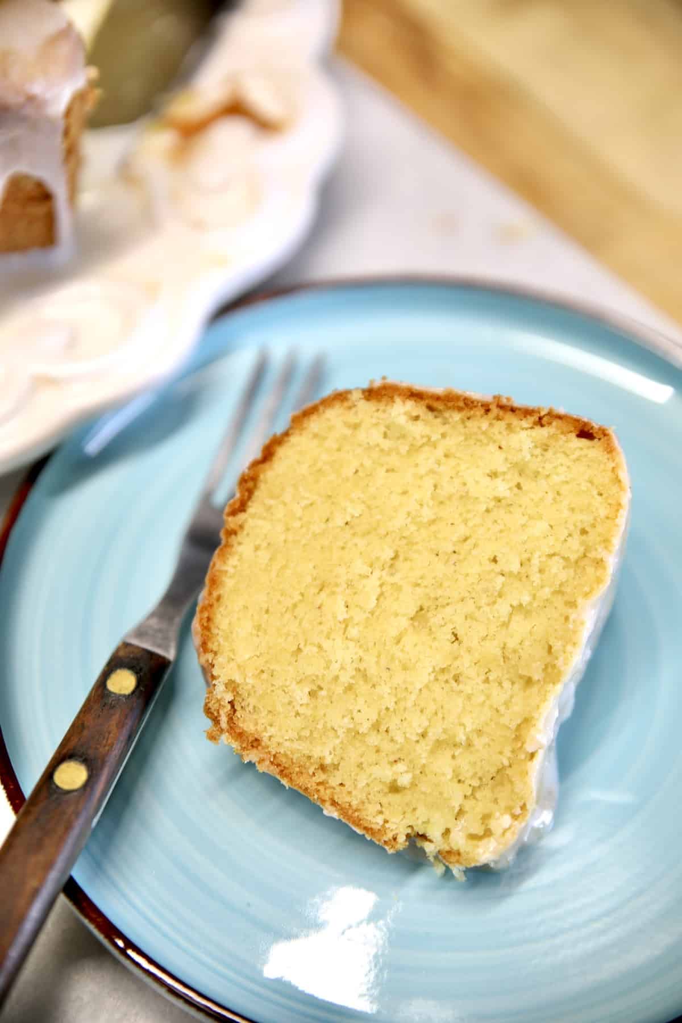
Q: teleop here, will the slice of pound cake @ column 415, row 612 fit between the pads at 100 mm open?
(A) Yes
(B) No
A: A
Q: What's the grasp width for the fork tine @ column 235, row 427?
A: 3 mm
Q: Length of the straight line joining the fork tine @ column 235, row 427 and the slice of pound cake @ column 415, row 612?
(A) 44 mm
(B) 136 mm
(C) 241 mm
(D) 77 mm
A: D
